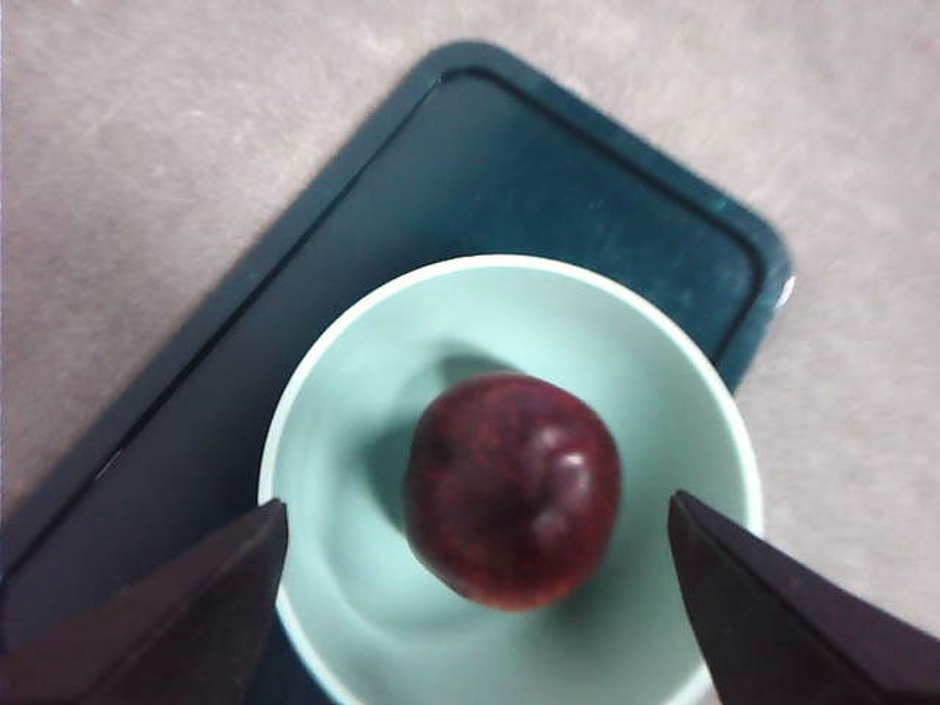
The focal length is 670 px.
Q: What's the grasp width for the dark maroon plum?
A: 56 mm
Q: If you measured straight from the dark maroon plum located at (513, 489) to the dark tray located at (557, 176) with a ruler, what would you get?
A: 140 mm
